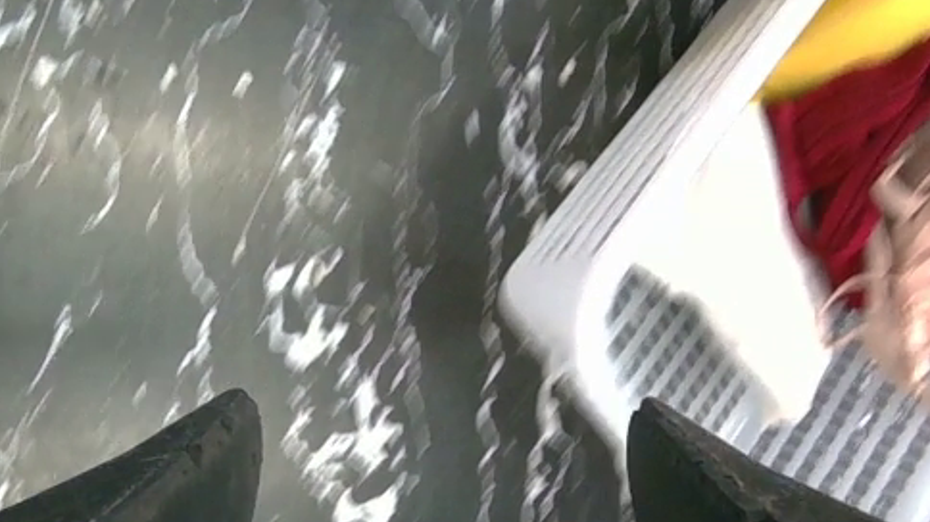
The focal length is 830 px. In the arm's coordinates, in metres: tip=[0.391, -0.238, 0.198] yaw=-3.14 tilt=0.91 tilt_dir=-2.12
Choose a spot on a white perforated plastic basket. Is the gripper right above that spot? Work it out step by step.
White perforated plastic basket: pixel (629, 348)
Going straight down, the gripper lands at: (163, 304)
Error right in the image ≈ 0.225 m
Error up in the image ≈ -0.035 m
Image right, in the arm's axes = (cos(yaw), sin(yaw)) = (cos(-3.14), sin(-3.14)) = (-1.000, -0.002)
Image up, in the arm's axes = (-sin(yaw), cos(yaw)) = (0.002, -1.000)
Move = error right * image right + error up * image up = 0.225 * (-1.000, -0.002) + (-0.035) * (0.002, -1.000) = (-0.225, 0.035) m
Goal = tip + move = (0.391, -0.238) + (-0.225, 0.035) = (0.166, -0.203) m
Length of the move = sqrt((-0.225)^2 + 0.035^2) = 0.228 m
Lined up (within 0.02 m)? 0.228 >= 0.02, so no
